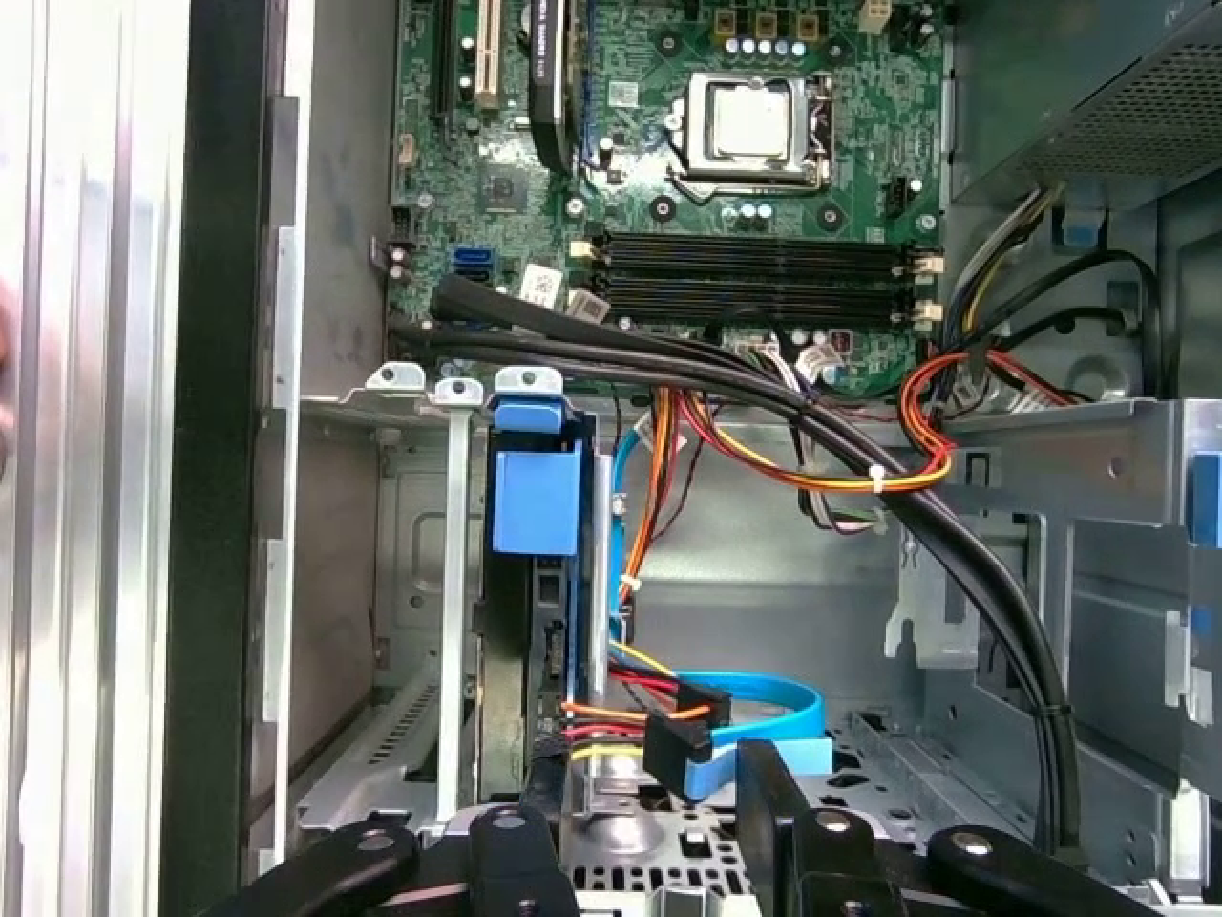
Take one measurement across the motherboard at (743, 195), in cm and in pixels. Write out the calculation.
Real size ≈ 24.4 cm
Edge pixels: (393, 190), (939, 199)
Size in the image = √((939 − 393)² + (199 − 190)²) = 546 px
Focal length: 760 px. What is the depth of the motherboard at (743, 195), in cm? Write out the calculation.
Distance from the camera = focal length × real size ÷ size in the image = 760 × 24.4 ÷ 546 = 34.0 cm
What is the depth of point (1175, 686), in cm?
18.6
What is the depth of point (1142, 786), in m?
0.201
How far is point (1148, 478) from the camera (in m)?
0.204
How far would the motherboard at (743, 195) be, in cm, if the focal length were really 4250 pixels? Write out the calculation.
Distance from the camera = focal length × real size ÷ size in the image = 4250 × 24.4 ÷ 546 = 189.9 cm
